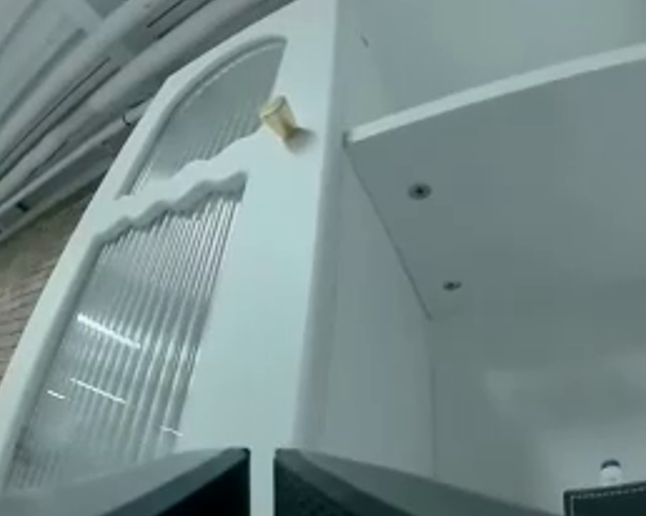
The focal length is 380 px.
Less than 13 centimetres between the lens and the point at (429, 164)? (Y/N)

N.

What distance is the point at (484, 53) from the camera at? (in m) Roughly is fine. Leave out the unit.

0.46

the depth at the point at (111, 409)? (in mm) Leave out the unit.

194

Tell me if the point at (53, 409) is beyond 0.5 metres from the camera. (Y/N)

N.

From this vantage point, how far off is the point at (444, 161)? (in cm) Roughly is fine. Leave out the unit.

24

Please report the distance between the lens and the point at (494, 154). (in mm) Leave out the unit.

231

